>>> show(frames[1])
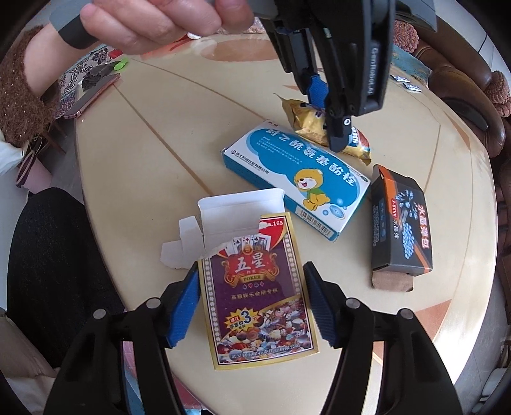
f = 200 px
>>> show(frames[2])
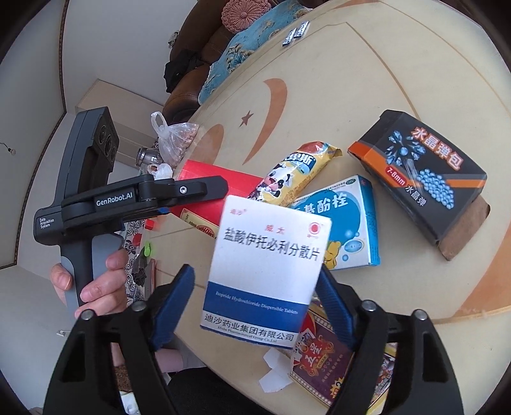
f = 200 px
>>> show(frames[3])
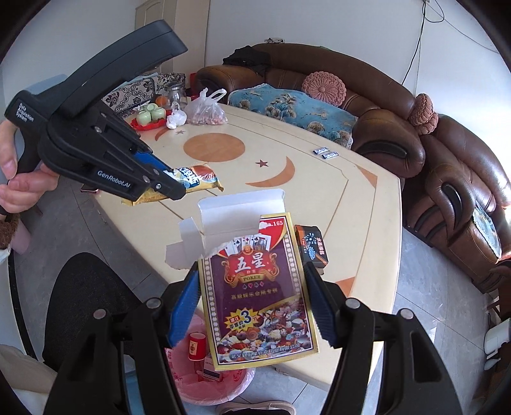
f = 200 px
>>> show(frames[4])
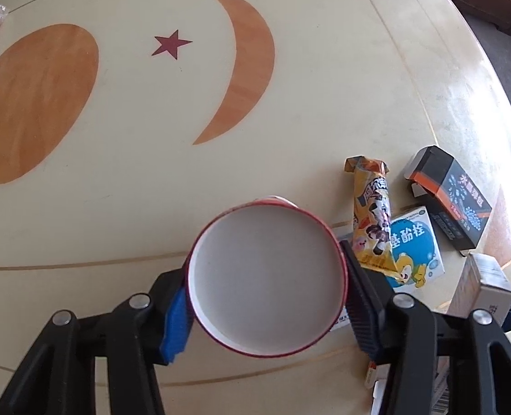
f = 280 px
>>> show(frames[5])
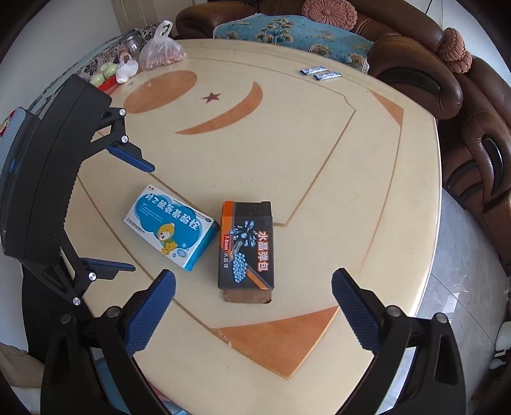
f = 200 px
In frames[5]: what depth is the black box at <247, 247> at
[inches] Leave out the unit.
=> 7.2
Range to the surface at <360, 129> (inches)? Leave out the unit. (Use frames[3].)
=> 38.1
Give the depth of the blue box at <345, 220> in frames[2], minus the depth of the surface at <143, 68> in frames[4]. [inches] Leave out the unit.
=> -4.0
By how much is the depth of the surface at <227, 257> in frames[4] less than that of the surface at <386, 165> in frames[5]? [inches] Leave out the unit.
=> 6.2
